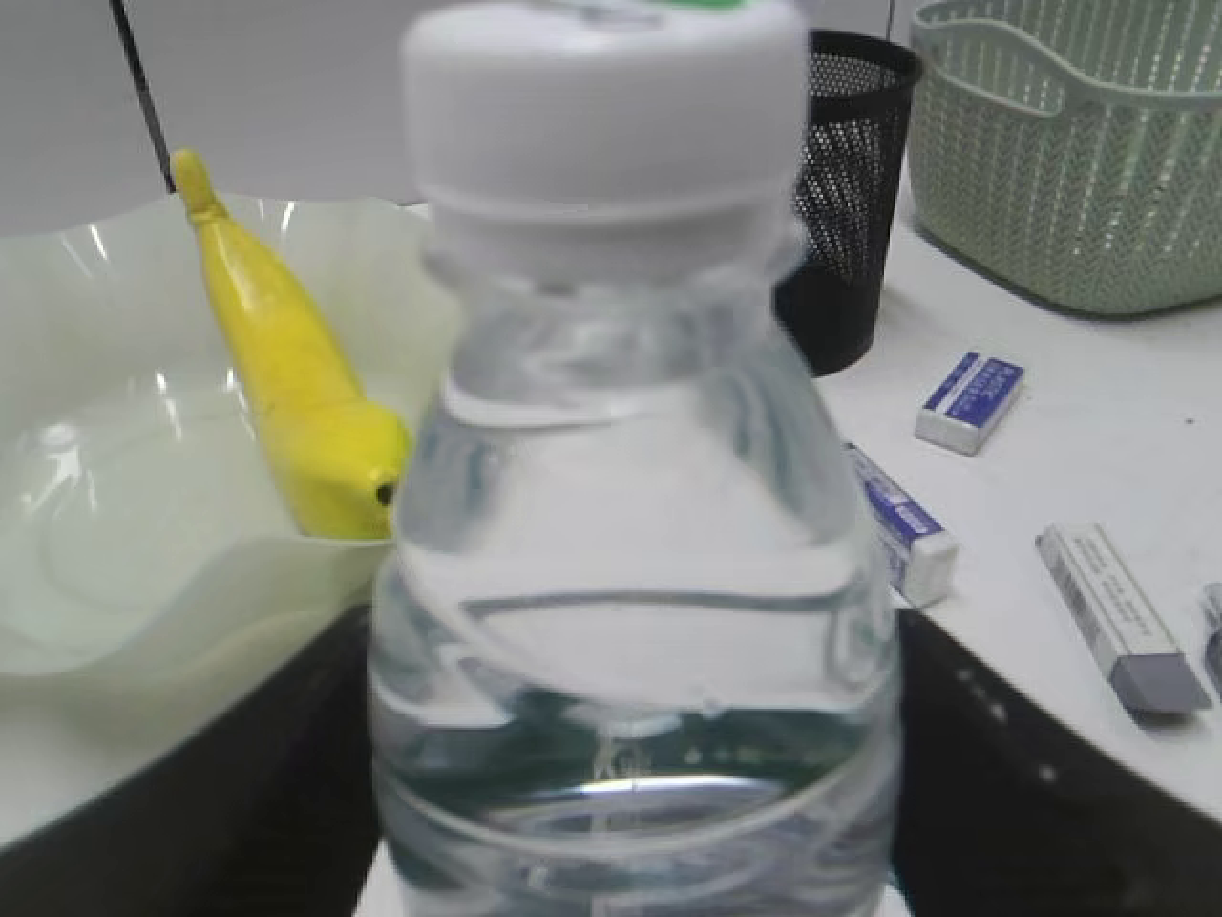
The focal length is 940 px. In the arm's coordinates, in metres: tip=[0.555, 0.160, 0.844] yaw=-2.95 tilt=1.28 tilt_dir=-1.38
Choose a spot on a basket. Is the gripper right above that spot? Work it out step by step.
Basket: pixel (1066, 148)
Where the gripper would land: below the image
Error right in the image: about 0.154 m
Error up in the image: about 0.245 m
Image right, in the arm's axes = (cos(yaw), sin(yaw)) = (cos(-2.95), sin(-2.95)) = (-0.982, -0.190)
Image up, in the arm's axes = (-sin(yaw), cos(yaw)) = (0.190, -0.982)
Move = error right * image right + error up * image up = 0.154 * (-0.982, -0.190) + 0.245 * (0.190, -0.982) = (-0.105, -0.270) m
Target = tip + move = (0.555, 0.160) + (-0.105, -0.270) = (0.450, -0.110) m
Length of the move = sqrt((-0.105)^2 + (-0.270)^2) = 0.290 m
Lined up (within 0.02 m)? 0.290 >= 0.02, so no
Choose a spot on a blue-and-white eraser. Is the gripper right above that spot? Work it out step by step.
Blue-and-white eraser: pixel (978, 392)
Where the gripper would land: below the image
Error right in the image: about 0.117 m
Error up in the image: about 0.176 m
Image right, in the arm's axes = (cos(yaw), sin(yaw)) = (cos(-2.95), sin(-2.95)) = (-0.982, -0.190)
Image up, in the arm's axes = (-sin(yaw), cos(yaw)) = (0.190, -0.982)
Move = error right * image right + error up * image up = 0.117 * (-0.982, -0.190) + 0.176 * (0.190, -0.982) = (-0.081, -0.195) m
Target = tip + move = (0.555, 0.160) + (-0.081, -0.195) = (0.474, -0.035) m
Length of the move = sqrt((-0.081)^2 + (-0.195)^2) = 0.211 m
Lined up (within 0.02 m)? 0.211 >= 0.02, so no
